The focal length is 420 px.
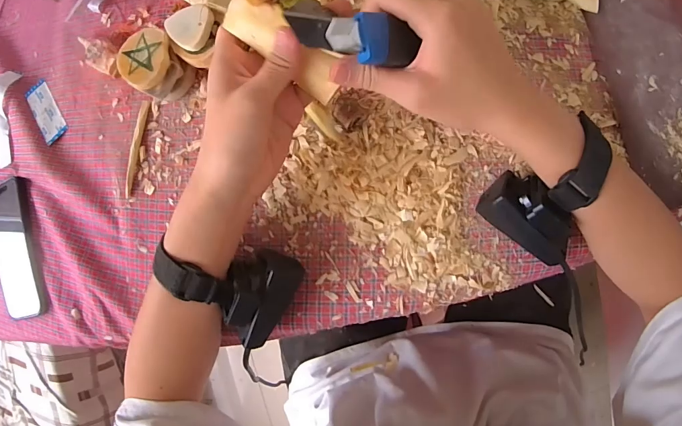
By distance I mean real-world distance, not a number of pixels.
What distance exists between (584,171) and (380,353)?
322mm

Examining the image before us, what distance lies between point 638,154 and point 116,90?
46.4 centimetres

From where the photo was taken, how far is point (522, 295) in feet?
1.51

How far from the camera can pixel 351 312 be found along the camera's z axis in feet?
0.99

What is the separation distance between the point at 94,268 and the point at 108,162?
0.324 feet

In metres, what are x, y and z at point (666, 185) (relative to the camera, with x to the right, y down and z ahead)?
(0.269, -0.010, 0.265)

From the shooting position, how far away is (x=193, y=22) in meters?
0.28

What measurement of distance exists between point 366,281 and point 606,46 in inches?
10.52

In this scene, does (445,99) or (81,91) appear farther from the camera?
(81,91)

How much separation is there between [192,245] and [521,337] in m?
0.36

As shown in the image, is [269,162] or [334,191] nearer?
[269,162]

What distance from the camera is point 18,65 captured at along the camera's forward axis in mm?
365

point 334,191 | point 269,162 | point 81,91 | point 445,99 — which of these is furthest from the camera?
point 81,91

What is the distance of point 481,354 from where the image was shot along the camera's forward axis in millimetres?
406

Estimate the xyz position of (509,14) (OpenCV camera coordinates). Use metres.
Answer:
(0.137, -0.156, 0.285)

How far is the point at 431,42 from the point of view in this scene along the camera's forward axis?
0.653 ft

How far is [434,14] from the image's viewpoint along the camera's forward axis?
0.19 m

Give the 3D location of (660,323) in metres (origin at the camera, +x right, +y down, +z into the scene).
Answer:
(0.235, 0.095, 0.234)

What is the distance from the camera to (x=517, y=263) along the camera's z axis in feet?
0.93

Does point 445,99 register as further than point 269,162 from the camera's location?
No

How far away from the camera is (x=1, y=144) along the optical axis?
1.175 feet

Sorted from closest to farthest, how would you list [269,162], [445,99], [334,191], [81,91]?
[445,99]
[269,162]
[334,191]
[81,91]

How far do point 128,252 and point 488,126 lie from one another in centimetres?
30.3
